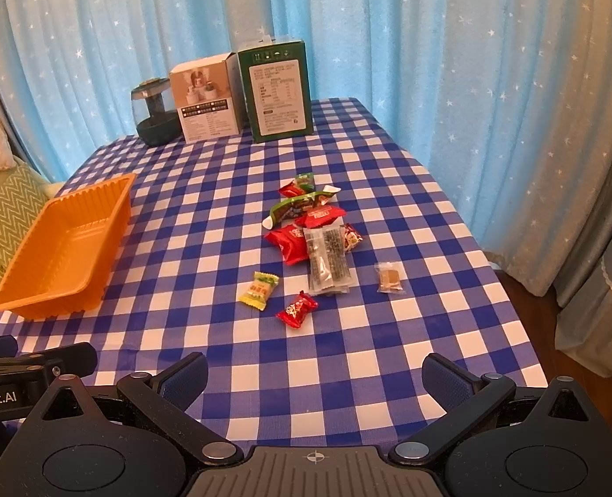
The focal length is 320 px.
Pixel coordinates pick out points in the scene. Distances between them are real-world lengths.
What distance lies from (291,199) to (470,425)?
0.399 metres

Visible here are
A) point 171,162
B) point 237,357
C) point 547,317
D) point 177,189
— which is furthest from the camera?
point 547,317

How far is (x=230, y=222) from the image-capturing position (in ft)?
1.554

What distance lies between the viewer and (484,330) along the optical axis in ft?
0.974

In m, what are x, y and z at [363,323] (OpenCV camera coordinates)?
(0.058, 0.076, 0.324)

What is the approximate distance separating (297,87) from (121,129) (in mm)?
871

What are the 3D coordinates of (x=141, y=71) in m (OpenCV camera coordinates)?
(-0.552, -0.605, 0.893)

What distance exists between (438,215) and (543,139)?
31.65 inches

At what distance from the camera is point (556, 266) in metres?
1.040

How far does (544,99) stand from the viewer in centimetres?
75.2

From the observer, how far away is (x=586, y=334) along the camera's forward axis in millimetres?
879

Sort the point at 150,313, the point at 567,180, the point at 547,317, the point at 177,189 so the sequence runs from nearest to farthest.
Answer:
the point at 150,313, the point at 177,189, the point at 567,180, the point at 547,317

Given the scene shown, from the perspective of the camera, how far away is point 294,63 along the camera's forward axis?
1.843 feet

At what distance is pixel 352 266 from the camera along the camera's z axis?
1.264 ft

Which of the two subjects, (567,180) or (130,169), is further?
(567,180)

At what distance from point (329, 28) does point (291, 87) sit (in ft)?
1.048

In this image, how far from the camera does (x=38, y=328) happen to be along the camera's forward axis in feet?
1.161

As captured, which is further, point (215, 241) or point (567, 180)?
point (567, 180)

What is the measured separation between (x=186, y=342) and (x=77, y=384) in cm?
27.4

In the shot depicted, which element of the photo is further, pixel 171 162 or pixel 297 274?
pixel 171 162

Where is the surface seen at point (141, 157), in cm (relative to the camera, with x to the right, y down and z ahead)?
(-40.1, -22.8, 71.4)

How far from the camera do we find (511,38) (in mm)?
640

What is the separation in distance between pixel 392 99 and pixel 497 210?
573 millimetres
